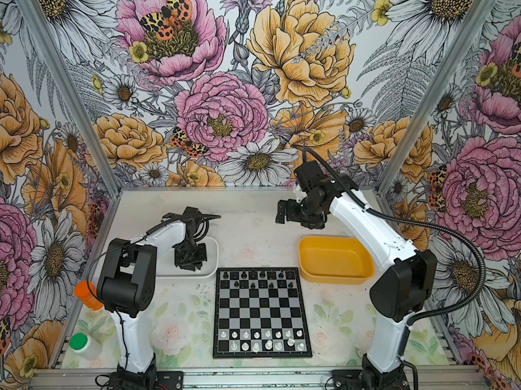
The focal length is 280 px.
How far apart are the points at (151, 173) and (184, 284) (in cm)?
54.5
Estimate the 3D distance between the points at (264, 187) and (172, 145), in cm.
45.4
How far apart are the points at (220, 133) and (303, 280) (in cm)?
62.4
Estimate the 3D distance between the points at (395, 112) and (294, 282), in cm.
71.8
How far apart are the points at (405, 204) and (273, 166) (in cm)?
55.0
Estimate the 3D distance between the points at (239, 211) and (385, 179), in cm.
66.0
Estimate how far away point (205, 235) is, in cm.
88.8
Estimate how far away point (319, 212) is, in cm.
71.1
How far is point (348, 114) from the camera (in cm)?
102.5
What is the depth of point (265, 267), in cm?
99.5
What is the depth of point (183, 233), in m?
0.72
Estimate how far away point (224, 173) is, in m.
1.23
